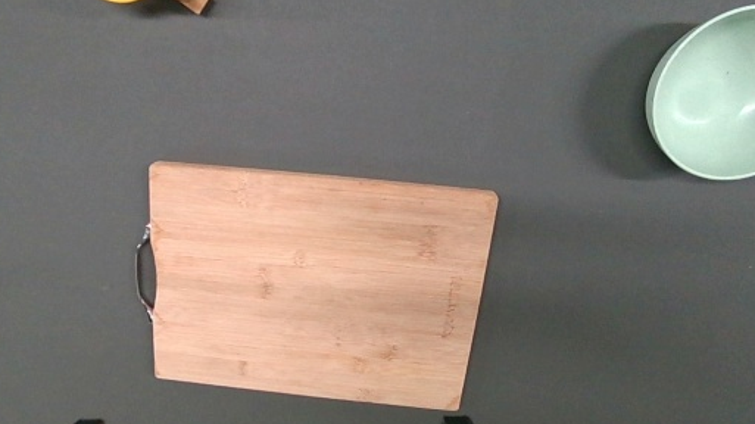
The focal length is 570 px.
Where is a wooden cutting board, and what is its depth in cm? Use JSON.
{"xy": [321, 284], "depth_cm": 57.1}
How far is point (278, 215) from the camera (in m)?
0.55
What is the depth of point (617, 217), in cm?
53.7
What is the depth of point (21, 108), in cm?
54.9
